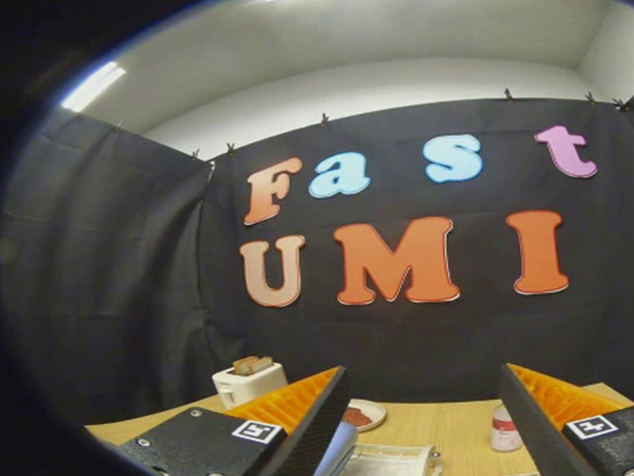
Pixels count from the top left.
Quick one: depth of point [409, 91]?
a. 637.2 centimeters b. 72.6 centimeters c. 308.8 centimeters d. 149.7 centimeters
d.
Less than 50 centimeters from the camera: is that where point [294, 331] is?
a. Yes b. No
b.
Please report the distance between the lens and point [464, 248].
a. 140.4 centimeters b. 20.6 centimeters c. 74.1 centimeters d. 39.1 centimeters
c.
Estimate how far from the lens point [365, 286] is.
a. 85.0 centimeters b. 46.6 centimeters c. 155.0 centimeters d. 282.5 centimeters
a.
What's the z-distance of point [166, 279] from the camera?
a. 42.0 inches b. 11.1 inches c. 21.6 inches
a.
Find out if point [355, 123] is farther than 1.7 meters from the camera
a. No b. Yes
a.
